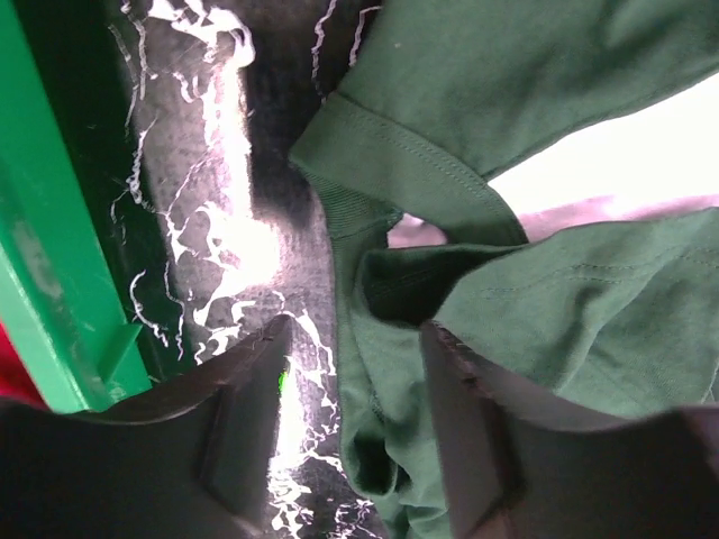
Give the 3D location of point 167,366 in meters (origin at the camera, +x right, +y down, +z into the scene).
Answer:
(-0.091, 0.044, 0.205)

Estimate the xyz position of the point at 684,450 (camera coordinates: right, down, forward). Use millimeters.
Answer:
(26, 14, 35)

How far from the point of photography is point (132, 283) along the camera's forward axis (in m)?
0.18

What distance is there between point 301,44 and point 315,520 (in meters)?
0.28

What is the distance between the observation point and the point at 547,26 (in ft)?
0.43

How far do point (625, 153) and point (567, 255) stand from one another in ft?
0.14

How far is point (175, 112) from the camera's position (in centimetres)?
14.5

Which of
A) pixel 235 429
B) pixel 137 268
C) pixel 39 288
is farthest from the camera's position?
pixel 137 268

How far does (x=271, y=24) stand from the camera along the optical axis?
13.4 centimetres

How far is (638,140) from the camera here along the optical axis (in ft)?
0.51

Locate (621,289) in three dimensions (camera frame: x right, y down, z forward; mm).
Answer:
(103, 6, 172)

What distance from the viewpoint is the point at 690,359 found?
185 mm

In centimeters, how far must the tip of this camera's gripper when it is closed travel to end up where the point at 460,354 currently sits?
4.8

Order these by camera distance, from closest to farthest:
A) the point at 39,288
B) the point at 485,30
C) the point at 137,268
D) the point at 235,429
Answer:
the point at 235,429, the point at 39,288, the point at 485,30, the point at 137,268

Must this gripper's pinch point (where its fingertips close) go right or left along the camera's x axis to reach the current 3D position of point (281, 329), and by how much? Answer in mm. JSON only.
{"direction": "left", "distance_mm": 22}

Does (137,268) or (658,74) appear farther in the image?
(137,268)

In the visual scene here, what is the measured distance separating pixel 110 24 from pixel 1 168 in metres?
0.06

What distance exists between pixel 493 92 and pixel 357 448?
0.18m

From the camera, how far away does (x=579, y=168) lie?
6.28 inches

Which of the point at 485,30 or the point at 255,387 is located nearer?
the point at 255,387

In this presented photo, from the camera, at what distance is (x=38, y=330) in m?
0.11

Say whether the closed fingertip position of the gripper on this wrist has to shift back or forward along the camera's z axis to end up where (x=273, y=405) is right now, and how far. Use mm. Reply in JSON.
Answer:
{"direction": "back", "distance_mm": 29}

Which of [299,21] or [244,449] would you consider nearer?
[244,449]

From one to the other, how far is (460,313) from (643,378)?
0.305 ft

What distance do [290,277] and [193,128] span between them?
0.07 meters

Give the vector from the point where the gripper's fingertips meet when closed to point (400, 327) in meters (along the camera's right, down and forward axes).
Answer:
(0.018, 0.002, 0.027)

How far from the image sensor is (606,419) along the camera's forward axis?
67 millimetres
